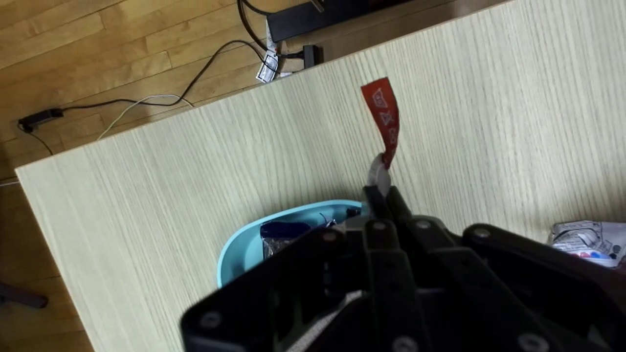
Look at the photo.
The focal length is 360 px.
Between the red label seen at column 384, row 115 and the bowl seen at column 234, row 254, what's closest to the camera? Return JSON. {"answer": "red label"}
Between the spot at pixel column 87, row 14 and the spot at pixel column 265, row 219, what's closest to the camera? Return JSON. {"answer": "spot at pixel column 265, row 219"}
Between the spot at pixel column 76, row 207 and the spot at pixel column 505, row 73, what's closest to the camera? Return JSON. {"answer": "spot at pixel column 505, row 73"}
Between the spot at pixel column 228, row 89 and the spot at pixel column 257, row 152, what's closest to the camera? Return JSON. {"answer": "spot at pixel column 257, row 152"}
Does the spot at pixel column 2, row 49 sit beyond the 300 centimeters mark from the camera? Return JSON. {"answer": false}
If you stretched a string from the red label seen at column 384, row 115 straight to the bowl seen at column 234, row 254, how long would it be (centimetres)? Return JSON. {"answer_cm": 24.6}
